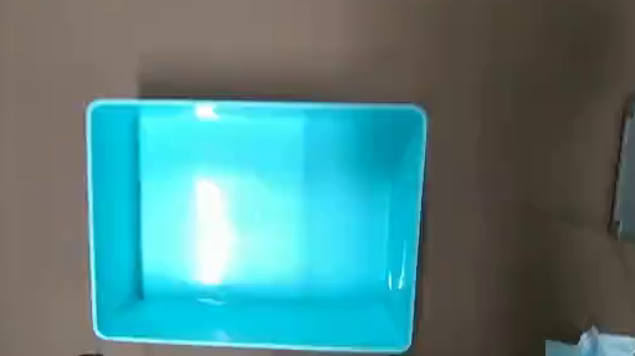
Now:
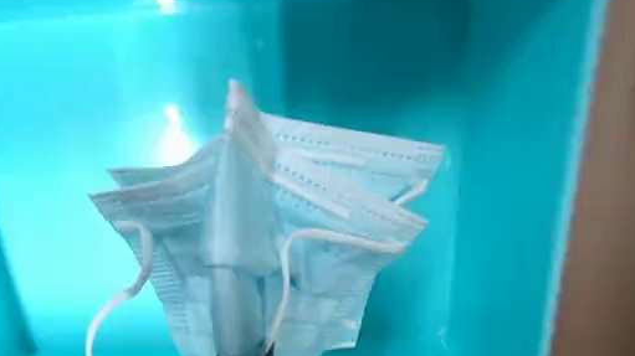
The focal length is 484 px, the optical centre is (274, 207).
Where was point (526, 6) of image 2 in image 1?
[409, 134]
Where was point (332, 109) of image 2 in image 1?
[325, 176]
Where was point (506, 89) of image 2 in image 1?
[404, 169]
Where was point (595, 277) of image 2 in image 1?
[467, 282]
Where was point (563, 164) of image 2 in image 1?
[417, 197]
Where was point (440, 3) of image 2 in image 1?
[380, 130]
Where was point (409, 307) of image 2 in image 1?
[362, 291]
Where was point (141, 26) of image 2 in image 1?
[235, 127]
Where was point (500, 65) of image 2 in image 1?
[403, 159]
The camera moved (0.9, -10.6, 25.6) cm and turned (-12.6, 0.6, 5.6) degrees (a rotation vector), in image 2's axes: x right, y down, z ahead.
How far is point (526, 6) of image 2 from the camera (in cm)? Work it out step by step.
Same point in image 1: (409, 134)
Lens distortion: small
Corrected for the turn = (409, 134) rotated by (12.6, -0.6, -5.6) degrees = (398, 6)
Parallax in x = 398 − 526 = -128 px
Pixels from centre = 398 − 274 = 124 px
Depth = (focal length × move right − pixels from centre × move ahead) ÷ parallax = (484 × 0.9 − 124 × 25.6) ÷ (-128) = (435.6 − 3174.4) ÷ (-128) = -2738.8 ÷ (-128) = 21.4 cm
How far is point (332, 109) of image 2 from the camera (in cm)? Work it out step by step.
Same point in image 1: (325, 176)
Lens distortion: small
Corrected for the turn = (325, 176) rotated by (12.6, -0.6, -5.6) degrees = (313, 61)
Parallax in y = 61 − 109 = -48 px
Pixels from centre = 61 − 207 = -146 px
Depth = (focal length × move down − pixels from centre × move ahead) ÷ parallax = (484 × (-10.6) − (-146) × 25.6) ÷ (-48) = (-5130.4 − (-3737.6)) ÷ (-48) = -1392.8 ÷ (-48) = 29.0 cm
